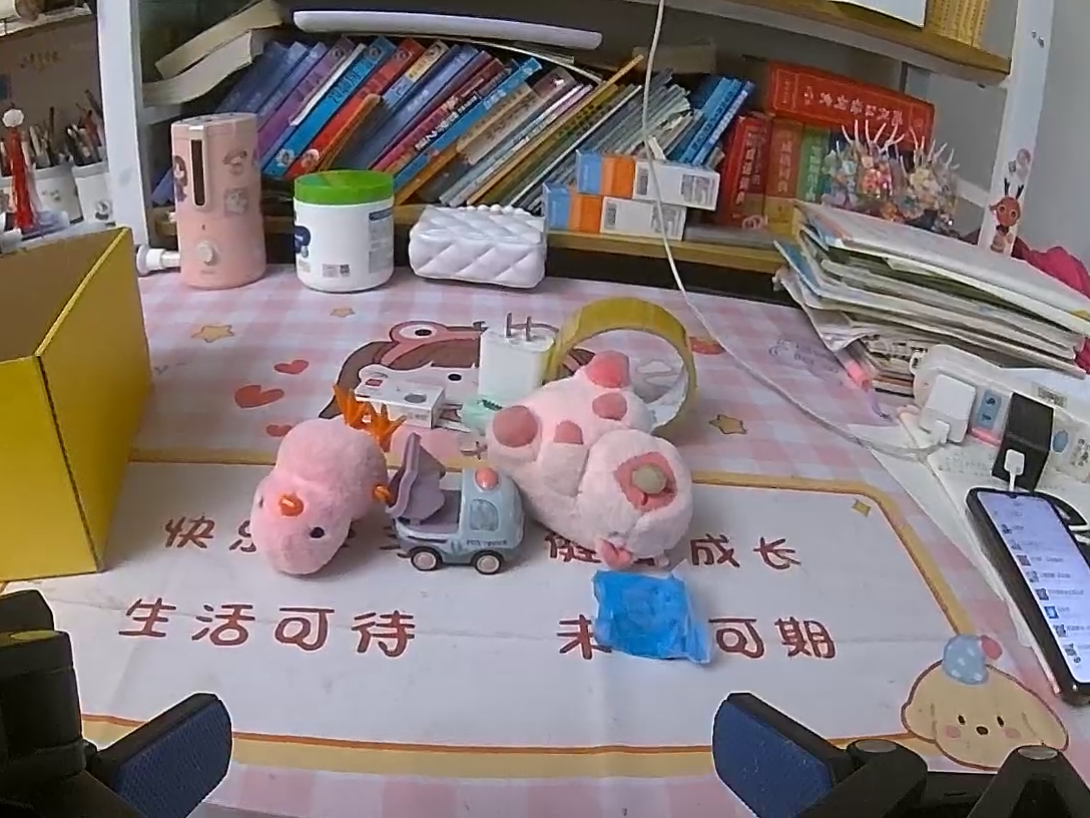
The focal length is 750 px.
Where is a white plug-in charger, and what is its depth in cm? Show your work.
Position in the image: (511, 363)
Edges: (480, 351), (544, 371)
Size in the image = sqrt((544 - 480)**2 + (371 - 351)**2) = 67 px
Physical size ~ 4.2 cm
Depth = focal length * physical size / size in the image = 750 * 4.2 / 67 = 47.0 cm
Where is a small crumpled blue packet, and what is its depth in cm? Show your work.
Position in the image: (646, 619)
Edges: (652, 659), (653, 572)
Size in the image = sqrt((653 - 652)**2 + (659 - 572)**2) = 87 px
Physical size ~ 3.8 cm
Depth = focal length * physical size / size in the image = 750 * 3.8 / 87 = 32.8 cm
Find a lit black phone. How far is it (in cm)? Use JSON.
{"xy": [1057, 588], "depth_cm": 32.5}
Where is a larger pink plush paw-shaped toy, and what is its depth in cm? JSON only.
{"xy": [596, 468], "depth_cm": 33.7}
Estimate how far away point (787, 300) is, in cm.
73.1
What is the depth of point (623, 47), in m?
0.695
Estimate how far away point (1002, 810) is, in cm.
6.4
